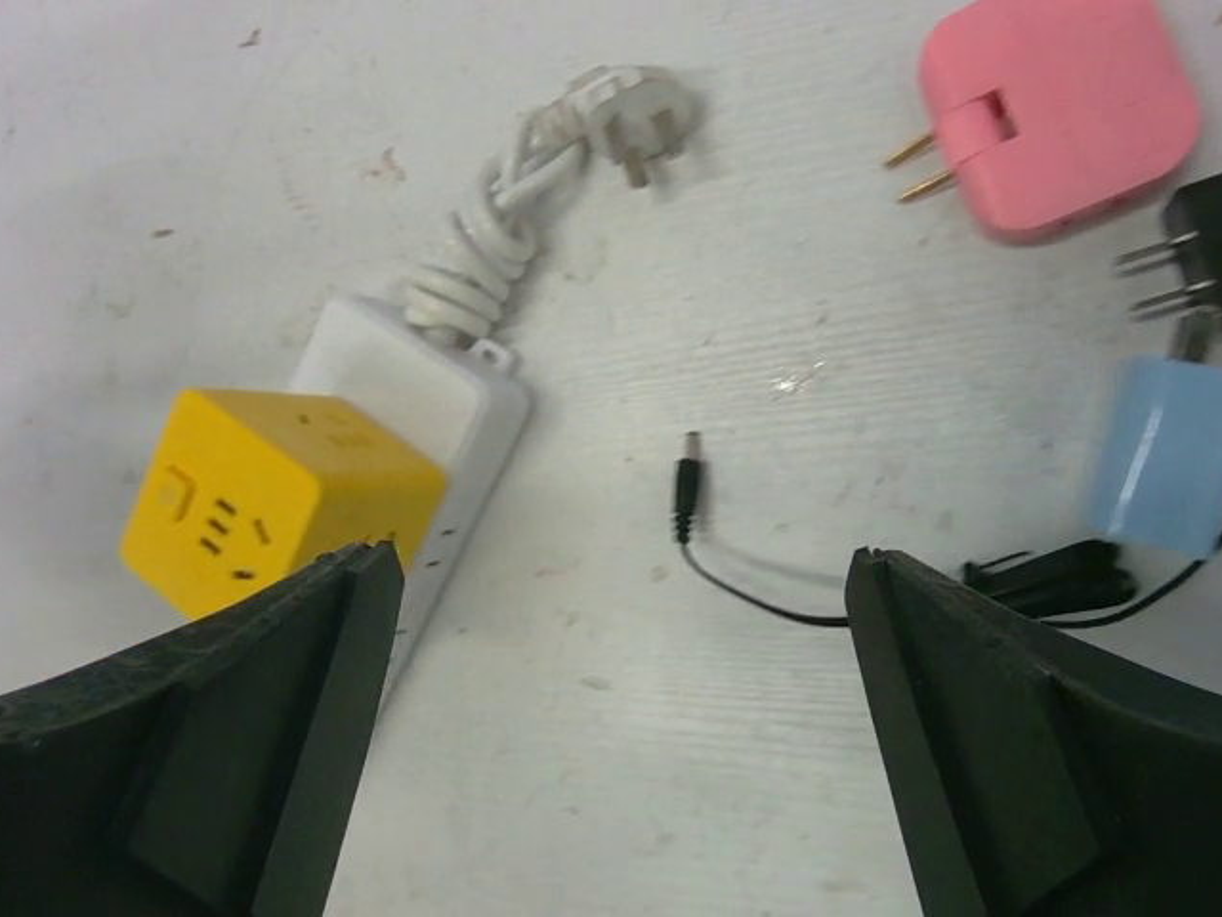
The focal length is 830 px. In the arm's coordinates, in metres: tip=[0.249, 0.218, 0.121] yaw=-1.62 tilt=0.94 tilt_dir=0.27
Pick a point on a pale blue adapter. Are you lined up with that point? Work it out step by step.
Pale blue adapter: at (1186, 405)
Spot straight below the gripper: (777, 517)
Error right in the picture ~ 0.103 m
Error up in the picture ~ 0.030 m
Picture right, in the arm's axes = (cos(yaw), sin(yaw)) = (cos(-1.62), sin(-1.62)) = (-0.049, -0.999)
Picture up, in the arm's axes = (-sin(yaw), cos(yaw)) = (0.999, -0.049)
Move = error right * picture right + error up * picture up = 0.103 * (-0.049, -0.999) + 0.030 * (0.999, -0.049) = (0.025, -0.104) m
New position = tip + move = (0.249, 0.218) + (0.025, -0.104) = (0.274, 0.114) m
Length of the move = sqrt(0.025**2 + (-0.104)**2) = 0.107 m
Lined up (within 0.02 m)? 0.107 >= 0.02, so no
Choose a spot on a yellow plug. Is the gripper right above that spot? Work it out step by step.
Yellow plug: at (281, 478)
Spot straight below the gripper: (777, 517)
Error right in the picture ~ -0.113 m
Error up in the picture ~ 0.012 m
Picture right, in the arm's axes = (cos(yaw), sin(yaw)) = (cos(-1.62), sin(-1.62)) = (-0.049, -0.999)
Picture up, in the arm's axes = (-sin(yaw), cos(yaw)) = (0.999, -0.049)
Move = error right * picture right + error up * picture up = -0.113 * (-0.049, -0.999) + 0.012 * (0.999, -0.049) = (0.018, 0.112) m
New position = tip + move = (0.249, 0.218) + (0.018, 0.112) = (0.267, 0.330) m
Length of the move = sqrt(0.018**2 + 0.112**2) = 0.113 m
Lined up (within 0.02 m)? 0.113 >= 0.02, so no
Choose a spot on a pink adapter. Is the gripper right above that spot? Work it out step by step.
Pink adapter: at (1062, 104)
Spot straight below the gripper: (777, 517)
Error right in the picture ~ 0.080 m
Error up in the picture ~ 0.110 m
Picture right, in the arm's axes = (cos(yaw), sin(yaw)) = (cos(-1.62), sin(-1.62)) = (-0.049, -0.999)
Picture up, in the arm's axes = (-sin(yaw), cos(yaw)) = (0.999, -0.049)
Move = error right * picture right + error up * picture up = 0.080 * (-0.049, -0.999) + 0.110 * (0.999, -0.049) = (0.106, -0.085) m
New position = tip + move = (0.249, 0.218) + (0.106, -0.085) = (0.355, 0.133) m
Length of the move = sqrt(0.106**2 + (-0.085)**2) = 0.136 m
Lined up (within 0.02 m)? 0.136 >= 0.02, so no
